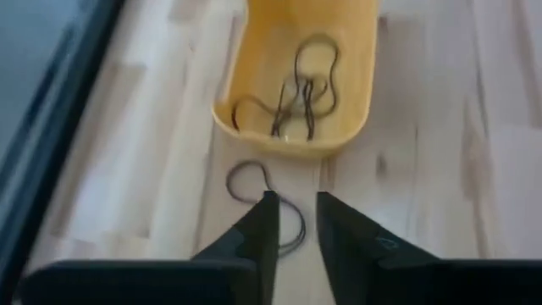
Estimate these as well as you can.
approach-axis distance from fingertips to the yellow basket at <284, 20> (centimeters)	19.3
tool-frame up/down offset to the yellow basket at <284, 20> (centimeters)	8.7 up
